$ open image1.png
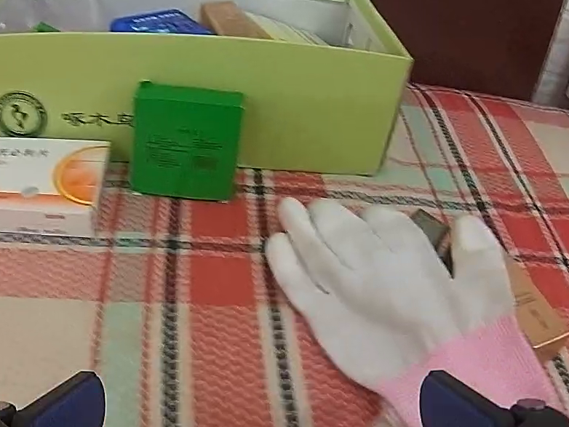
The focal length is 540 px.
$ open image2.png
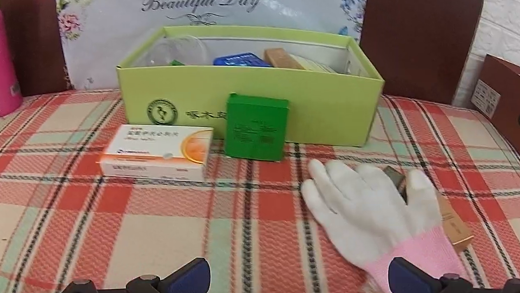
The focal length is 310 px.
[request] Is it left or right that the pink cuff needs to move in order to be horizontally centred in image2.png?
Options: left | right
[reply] left
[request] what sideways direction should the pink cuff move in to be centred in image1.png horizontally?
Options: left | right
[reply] left
